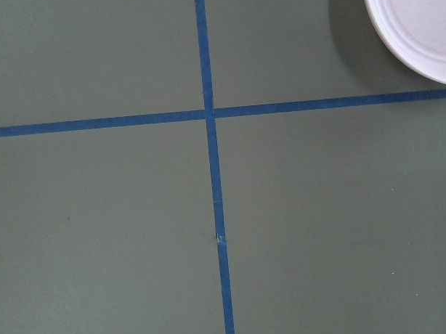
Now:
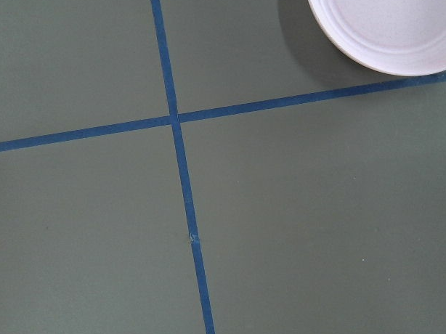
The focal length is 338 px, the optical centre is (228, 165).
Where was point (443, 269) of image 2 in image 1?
out of view
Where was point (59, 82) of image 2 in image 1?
[90, 66]
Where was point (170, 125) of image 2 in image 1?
[204, 120]
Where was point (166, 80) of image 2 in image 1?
[204, 72]
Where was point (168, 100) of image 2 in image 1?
[204, 93]
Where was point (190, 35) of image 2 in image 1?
[233, 25]
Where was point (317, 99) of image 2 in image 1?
[361, 104]
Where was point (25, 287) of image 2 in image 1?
[42, 278]
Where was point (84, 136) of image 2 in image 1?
[113, 125]
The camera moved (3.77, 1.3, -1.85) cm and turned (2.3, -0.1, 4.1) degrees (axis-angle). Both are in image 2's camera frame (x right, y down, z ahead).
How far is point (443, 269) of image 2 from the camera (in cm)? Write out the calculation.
Same point in image 1: out of view, so can't triangulate
Estimated depth ≈ 39.6 cm
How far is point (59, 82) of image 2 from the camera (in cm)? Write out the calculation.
Same point in image 1: (90, 66)
Lens distortion: small
Without the rotation = (90, 66) rotated by (-2.3, 0.1, -4.1) degrees = (86, 91)
Shift in x = 86 - 59 = 27 px
Pixels from centre = 86 - 228 = -142 px
Depth = (focal length · move right - pixels from centre · move ahead) / shift = (338 · 3.77 - (-142) · (-1.85)) / 27 = (1274.26 - 262.7) / 27 = 1011.56 / 27 = 37.5 cm
